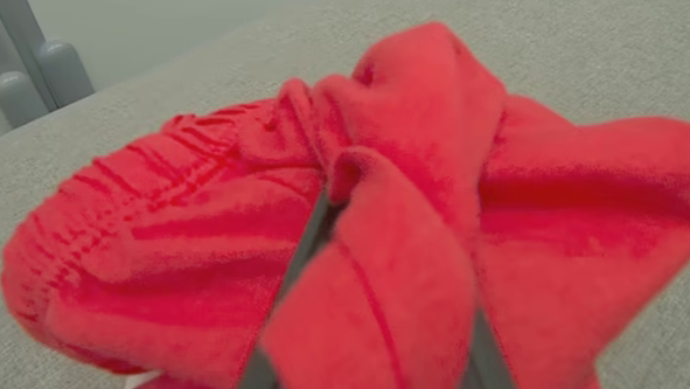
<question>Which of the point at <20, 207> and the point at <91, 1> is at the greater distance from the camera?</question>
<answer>The more distant is the point at <91, 1>.</answer>
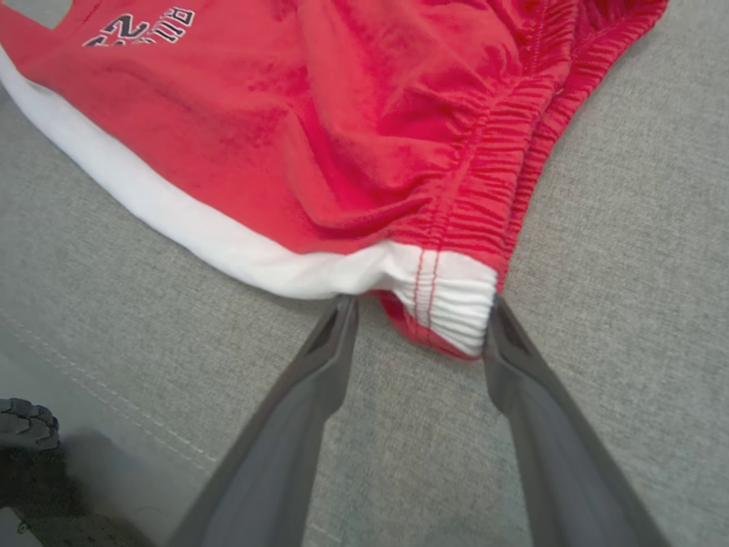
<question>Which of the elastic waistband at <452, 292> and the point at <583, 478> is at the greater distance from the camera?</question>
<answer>The more distant is the elastic waistband at <452, 292>.</answer>
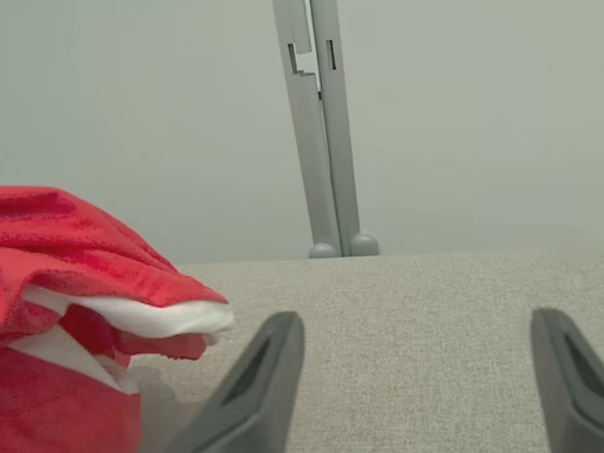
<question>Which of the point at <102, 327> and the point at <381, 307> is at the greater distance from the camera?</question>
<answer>The more distant is the point at <381, 307>.</answer>
